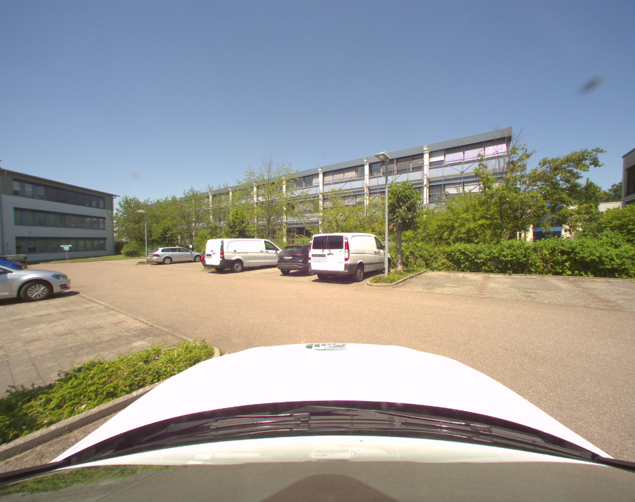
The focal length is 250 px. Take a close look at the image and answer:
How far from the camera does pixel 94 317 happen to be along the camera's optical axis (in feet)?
19.0

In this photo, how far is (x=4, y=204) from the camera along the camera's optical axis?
89.5 feet

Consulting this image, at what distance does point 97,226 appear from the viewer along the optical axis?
3933 centimetres

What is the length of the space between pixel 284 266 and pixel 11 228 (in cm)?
3591

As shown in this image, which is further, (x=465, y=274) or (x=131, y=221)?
(x=131, y=221)

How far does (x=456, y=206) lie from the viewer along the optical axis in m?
11.9

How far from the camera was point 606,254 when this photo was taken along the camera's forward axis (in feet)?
28.0

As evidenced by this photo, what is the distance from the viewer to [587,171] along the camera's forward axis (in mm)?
10521

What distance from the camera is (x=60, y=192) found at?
110ft

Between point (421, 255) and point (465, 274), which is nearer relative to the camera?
point (465, 274)

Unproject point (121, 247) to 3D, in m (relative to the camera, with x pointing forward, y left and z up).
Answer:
(41.81, 32.25, 0.60)

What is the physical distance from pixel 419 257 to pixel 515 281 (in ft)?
15.0

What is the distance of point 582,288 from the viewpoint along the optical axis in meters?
7.14

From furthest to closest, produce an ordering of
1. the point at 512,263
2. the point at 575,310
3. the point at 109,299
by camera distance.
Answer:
the point at 512,263 > the point at 109,299 > the point at 575,310

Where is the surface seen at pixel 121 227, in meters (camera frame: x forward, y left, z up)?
(32.44, 24.97, 3.03)

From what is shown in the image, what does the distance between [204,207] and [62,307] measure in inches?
1234

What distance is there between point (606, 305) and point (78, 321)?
11.6 m

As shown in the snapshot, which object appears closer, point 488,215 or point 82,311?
point 82,311

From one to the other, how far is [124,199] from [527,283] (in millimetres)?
42755

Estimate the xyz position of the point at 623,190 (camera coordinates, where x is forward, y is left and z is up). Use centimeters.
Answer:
(2421, -3061, 598)

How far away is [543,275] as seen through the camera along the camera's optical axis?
9.52 m

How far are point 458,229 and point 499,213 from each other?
6.87 ft

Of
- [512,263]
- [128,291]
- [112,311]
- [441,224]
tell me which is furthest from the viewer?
[441,224]
